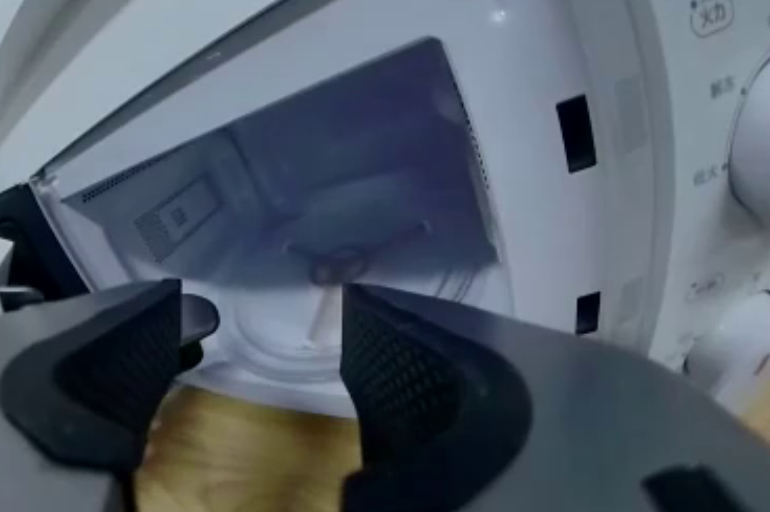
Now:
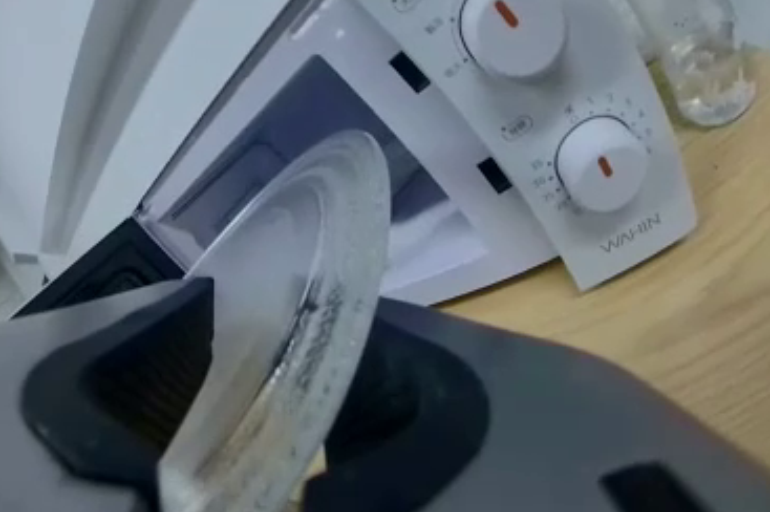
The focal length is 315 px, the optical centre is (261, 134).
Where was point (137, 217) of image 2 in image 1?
[35, 185]
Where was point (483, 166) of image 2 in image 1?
[586, 298]
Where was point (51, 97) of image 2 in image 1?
[5, 0]
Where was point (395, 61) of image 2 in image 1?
[567, 106]
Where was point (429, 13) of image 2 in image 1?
[723, 61]
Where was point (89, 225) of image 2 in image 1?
[4, 156]
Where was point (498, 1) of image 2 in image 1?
moved
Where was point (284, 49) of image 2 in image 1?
[378, 2]
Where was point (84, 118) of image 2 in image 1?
[35, 35]
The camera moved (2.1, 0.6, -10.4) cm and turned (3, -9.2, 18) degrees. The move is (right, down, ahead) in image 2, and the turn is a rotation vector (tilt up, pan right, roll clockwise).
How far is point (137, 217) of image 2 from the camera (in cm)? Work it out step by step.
Same point in image 1: (35, 185)
Lens distortion: too large to triangulate
Depth by eye ≈ 35.5 cm
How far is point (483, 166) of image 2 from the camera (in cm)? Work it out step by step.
Same point in image 1: (586, 298)
Lens distortion: too large to triangulate
Depth by eye ≈ 16.1 cm
